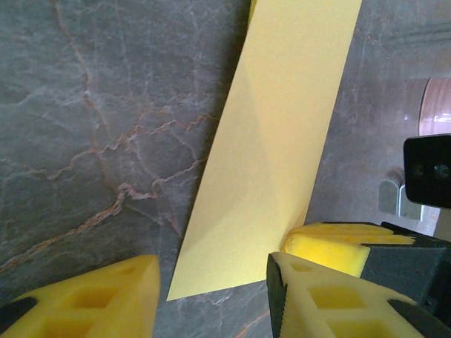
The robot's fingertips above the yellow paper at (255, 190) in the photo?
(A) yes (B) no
(B)

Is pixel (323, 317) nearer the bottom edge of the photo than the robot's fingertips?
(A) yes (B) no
(A)

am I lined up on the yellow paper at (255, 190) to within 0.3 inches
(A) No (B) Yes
(A)

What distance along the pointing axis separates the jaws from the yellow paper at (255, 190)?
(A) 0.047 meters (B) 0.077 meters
(A)

